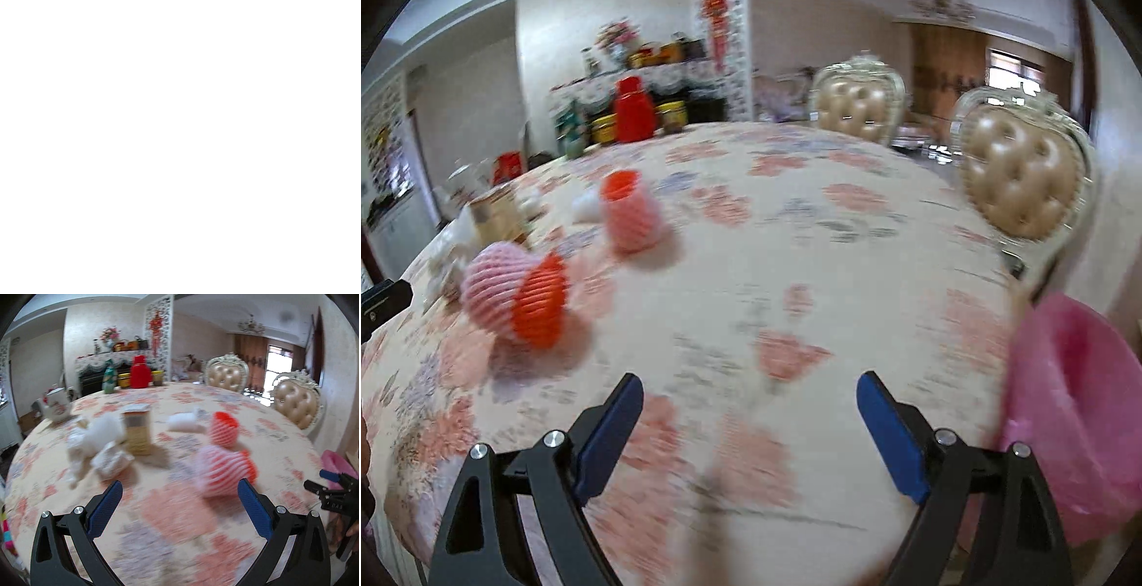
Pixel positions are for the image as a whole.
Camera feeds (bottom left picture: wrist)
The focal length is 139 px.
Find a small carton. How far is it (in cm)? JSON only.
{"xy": [136, 431], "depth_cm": 25.7}
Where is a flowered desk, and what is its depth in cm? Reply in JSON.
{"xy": [179, 518], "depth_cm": 17.3}
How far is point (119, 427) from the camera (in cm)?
25.7
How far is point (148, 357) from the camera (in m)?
2.469
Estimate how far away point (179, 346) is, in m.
3.234
